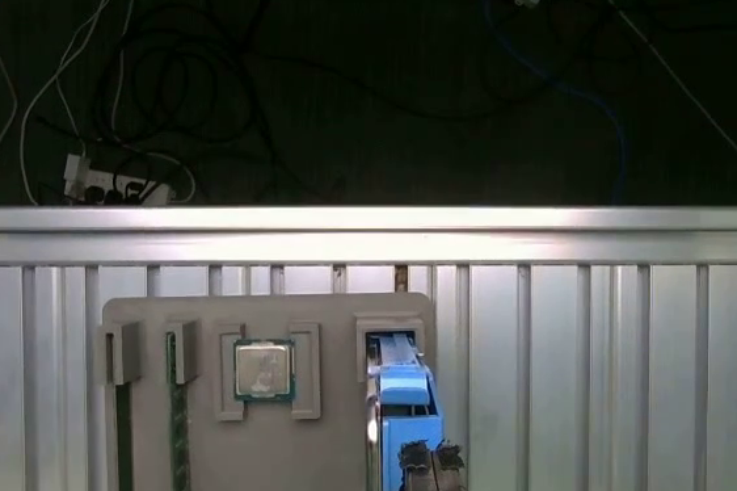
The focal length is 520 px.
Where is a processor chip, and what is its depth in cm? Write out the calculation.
Pixel: (264, 370)
Opposite edges: (232, 370), (293, 370)
Apparent span = 293 - 232 = 61 px
Physical span ≈ 3.6 cm
Depth = focal length * physical span / apparent span = 520 * 3.6 / 61 = 30.7 cm
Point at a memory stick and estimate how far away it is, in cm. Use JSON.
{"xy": [177, 437], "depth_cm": 30.7}
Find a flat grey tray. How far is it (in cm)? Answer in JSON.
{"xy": [321, 464], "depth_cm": 32.6}
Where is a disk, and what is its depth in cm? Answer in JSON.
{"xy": [401, 403], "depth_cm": 18.5}
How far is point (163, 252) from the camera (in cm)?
33.0
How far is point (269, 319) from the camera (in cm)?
32.3
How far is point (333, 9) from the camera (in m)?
1.14
